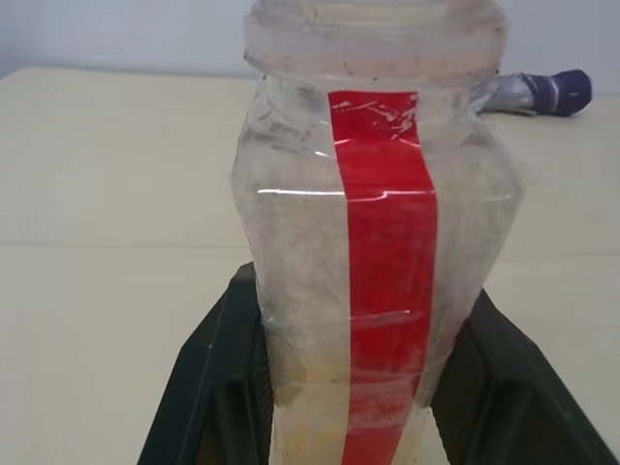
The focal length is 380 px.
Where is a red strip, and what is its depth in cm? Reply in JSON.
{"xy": [380, 375], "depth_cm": 6.5}
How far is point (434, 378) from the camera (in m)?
0.068
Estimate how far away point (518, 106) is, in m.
0.482
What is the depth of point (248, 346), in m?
0.061
